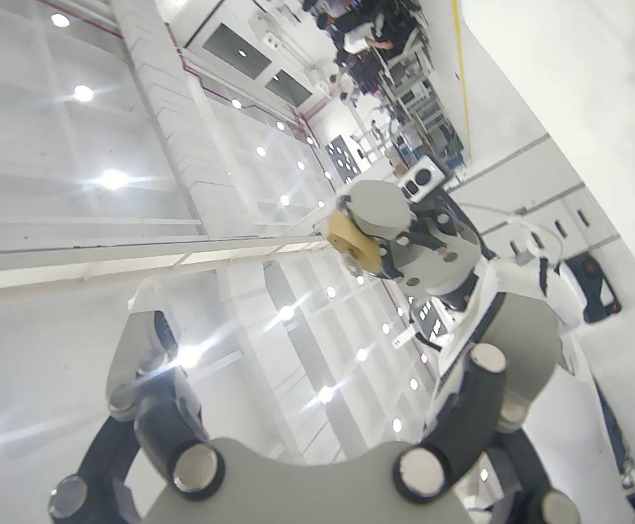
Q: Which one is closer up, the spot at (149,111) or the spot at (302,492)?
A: the spot at (302,492)
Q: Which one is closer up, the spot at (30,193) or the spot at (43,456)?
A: the spot at (43,456)
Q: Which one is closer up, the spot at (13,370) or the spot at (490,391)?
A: the spot at (490,391)
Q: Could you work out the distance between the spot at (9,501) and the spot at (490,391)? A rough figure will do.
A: ~334 centimeters
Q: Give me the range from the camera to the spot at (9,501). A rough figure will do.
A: ~184 centimeters
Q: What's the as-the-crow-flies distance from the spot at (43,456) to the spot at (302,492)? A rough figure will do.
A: ~330 centimeters
